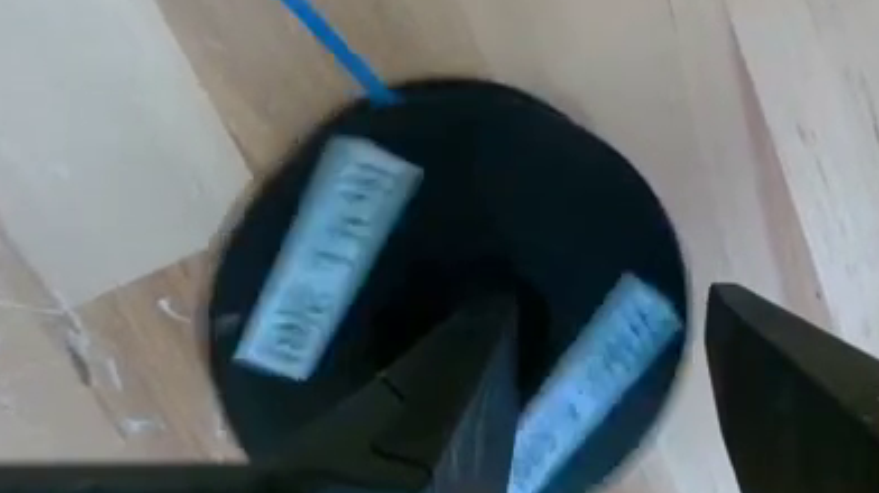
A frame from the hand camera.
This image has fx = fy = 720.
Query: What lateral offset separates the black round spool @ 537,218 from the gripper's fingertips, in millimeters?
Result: 12 mm to the left
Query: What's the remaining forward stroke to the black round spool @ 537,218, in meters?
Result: 0.006 m
